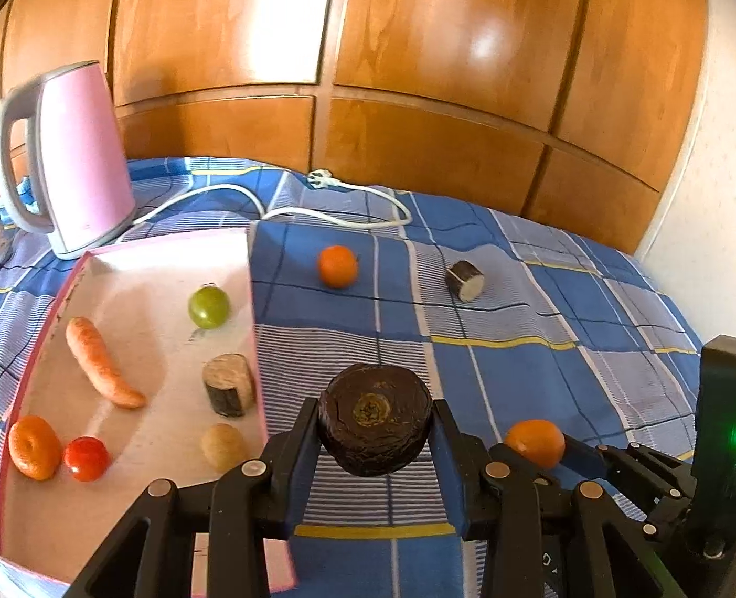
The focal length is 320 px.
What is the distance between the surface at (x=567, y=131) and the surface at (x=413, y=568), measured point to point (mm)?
628
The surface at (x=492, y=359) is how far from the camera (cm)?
25.2
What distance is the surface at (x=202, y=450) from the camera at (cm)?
14.0
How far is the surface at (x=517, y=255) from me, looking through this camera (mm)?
403
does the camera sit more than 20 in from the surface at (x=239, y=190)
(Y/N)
N
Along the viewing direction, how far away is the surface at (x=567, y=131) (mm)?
431
